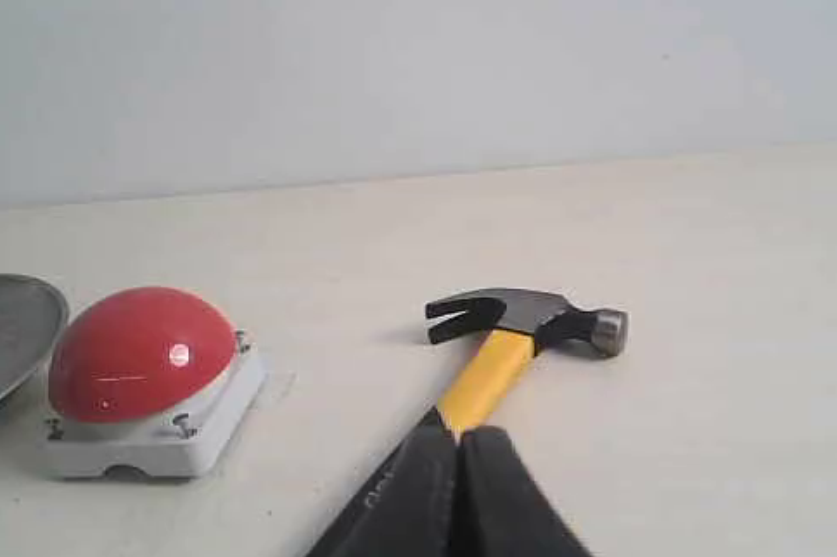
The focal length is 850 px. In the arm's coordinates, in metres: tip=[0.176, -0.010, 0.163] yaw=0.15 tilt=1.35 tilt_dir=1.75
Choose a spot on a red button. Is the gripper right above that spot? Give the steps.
Red button: at (140, 353)
Spot straight below the gripper: below the image
Gap right in the image ≈ -0.165 m
Gap up in the image ≈ 0.237 m
Image right, in the arm's axes = (cos(yaw), sin(yaw)) = (cos(0.15), sin(0.15)) = (0.989, 0.149)
Image up, in the arm's axes = (-sin(yaw), cos(yaw)) = (-0.149, 0.989)
Move = gap right × image right + gap up × image up = -0.165 × (0.989, 0.149) + 0.237 × (-0.149, 0.989) = (-0.198, 0.210) m
Goal = tip + move = (0.176, -0.010) + (-0.198, 0.210) = (-0.022, 0.200) m
Distance to move = √((-0.198)² + 0.210²) = 0.289 m
Lined up (within 0.02 m)? 0.289 ≥ 0.02, so no
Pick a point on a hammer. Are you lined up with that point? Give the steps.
Hammer: at (498, 364)
Spot straight below the gripper: below the image
Gap right in the image ≈ 0.005 m
Gap up in the image ≈ 0.252 m
Image right, in the arm's axes = (cos(yaw), sin(yaw)) = (cos(0.15), sin(0.15)) = (0.989, 0.149)
Image up, in the arm's axes = (-sin(yaw), cos(yaw)) = (-0.149, 0.989)
Move = gap right × image right + gap up × image up = 0.005 × (0.989, 0.149) + 0.252 × (-0.149, 0.989) = (-0.033, 0.250) m
Goal = tip + move = (0.176, -0.010) + (-0.033, 0.250) = (0.143, 0.240) m
Distance to move = √((-0.033)² + 0.250²) = 0.252 m
Lined up (within 0.02 m)? 0.252 ≥ 0.02, so no
